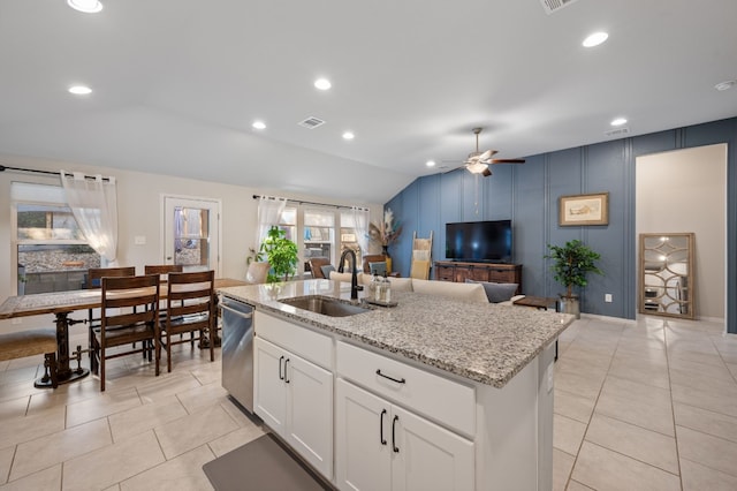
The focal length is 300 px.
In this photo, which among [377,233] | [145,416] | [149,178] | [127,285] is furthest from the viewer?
[377,233]

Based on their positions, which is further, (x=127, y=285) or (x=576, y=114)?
(x=576, y=114)

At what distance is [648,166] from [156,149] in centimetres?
814

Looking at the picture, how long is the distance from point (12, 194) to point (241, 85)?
3.36 m

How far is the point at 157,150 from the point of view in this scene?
14.2 feet

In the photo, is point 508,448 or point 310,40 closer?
point 508,448

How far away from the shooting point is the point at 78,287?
4.25 metres

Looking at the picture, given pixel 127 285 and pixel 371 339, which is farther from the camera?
pixel 127 285

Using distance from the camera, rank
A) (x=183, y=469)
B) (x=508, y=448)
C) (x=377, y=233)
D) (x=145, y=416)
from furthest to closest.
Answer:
(x=377, y=233) > (x=145, y=416) > (x=183, y=469) > (x=508, y=448)

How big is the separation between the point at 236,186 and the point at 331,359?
201 inches

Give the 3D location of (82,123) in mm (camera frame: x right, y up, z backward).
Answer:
(-3386, 1438, -3578)

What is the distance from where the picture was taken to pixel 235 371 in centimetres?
235

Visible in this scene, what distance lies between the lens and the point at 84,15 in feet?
6.17

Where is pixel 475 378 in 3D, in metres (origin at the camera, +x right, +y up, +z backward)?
(0.32, -0.40, -0.91)

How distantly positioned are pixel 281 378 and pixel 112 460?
1.11 metres

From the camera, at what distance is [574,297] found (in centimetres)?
507

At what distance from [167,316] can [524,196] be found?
602cm

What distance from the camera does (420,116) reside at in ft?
12.7

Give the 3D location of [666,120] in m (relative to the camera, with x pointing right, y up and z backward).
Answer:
(3.98, 1.67, -4.05)

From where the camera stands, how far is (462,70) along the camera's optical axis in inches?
110

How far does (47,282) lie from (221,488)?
14.2 ft

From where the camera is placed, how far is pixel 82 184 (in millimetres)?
4105

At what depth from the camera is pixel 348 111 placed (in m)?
3.70
